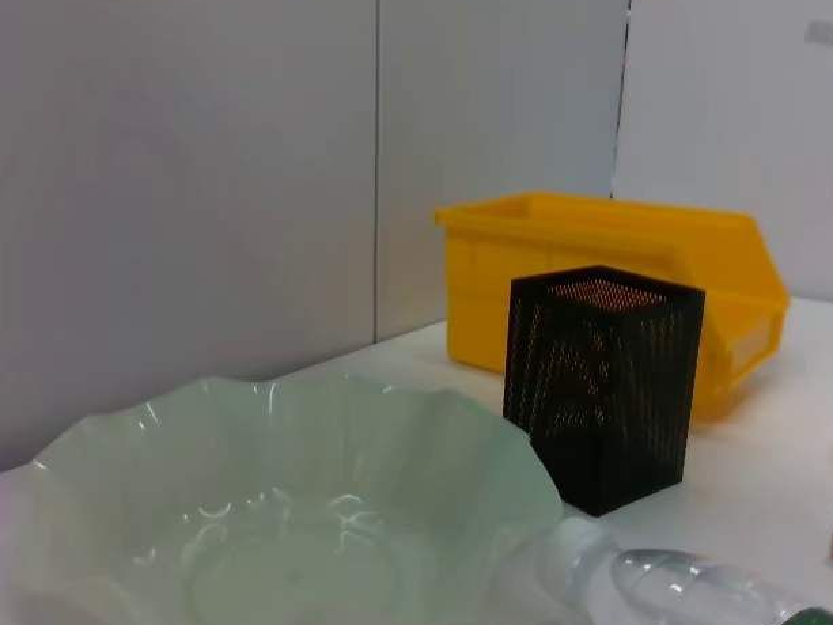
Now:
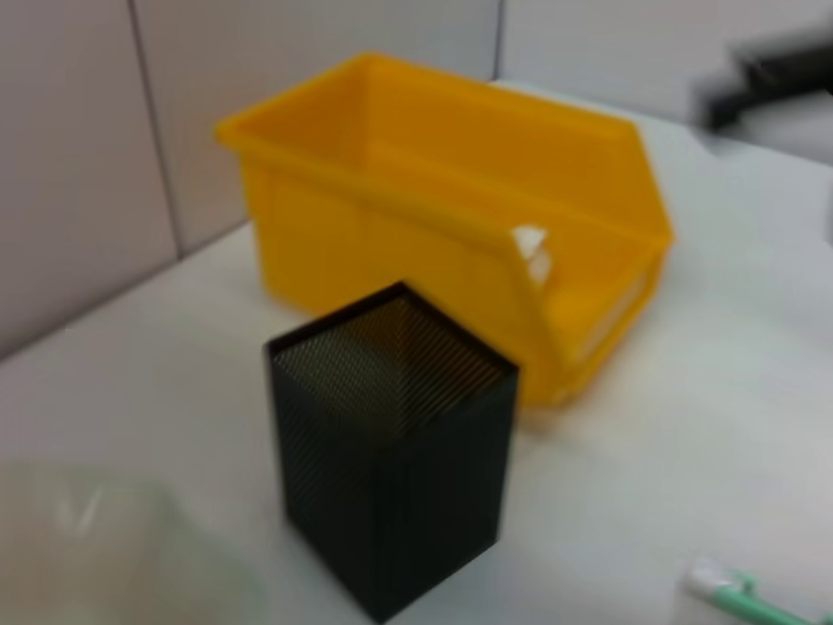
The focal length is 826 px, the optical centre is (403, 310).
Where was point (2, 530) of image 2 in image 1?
[299, 431]
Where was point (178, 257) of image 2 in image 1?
[373, 341]
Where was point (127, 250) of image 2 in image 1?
[344, 323]
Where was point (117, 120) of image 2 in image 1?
[355, 217]
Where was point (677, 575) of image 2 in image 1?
out of view
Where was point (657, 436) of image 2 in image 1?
[802, 439]
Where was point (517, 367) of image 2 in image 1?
[702, 293]
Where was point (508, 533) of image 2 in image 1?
[688, 481]
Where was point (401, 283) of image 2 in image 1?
[599, 265]
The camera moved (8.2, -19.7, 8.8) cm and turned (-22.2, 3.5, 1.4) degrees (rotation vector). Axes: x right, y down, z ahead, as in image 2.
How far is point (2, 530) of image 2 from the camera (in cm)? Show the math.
Match in image 1: (299, 431)
Lens distortion: small
With the camera's turn undone = (299, 431) rotated by (22.2, -3.5, -1.4) degrees = (243, 109)
Shift in y = 109 - 530 = -421 px
Pixels from centre = 109 - 310 = -201 px
Depth = (focal length * move down - pixels from centre * move ahead) / shift = (826 * (-19.7) - (-201) * 8.8) / (-421) = (-16272.2 - (-1768.8)) / (-421) = -14503.4 / (-421) = 34.4 cm
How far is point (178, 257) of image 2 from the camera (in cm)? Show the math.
Match in image 1: (373, 341)
Lens distortion: small
With the camera's turn undone = (373, 341) rotated by (22.2, -3.5, -1.4) degrees = (315, 9)
Shift in y = 9 - 257 = -248 px
Pixels from centre = 9 - 310 = -301 px
Depth = (focal length * move down - pixels from centre * move ahead) / shift = (826 * (-19.7) - (-301) * 8.8) / (-248) = (-16272.2 - (-2648.8)) / (-248) = -13623.4 / (-248) = 54.9 cm
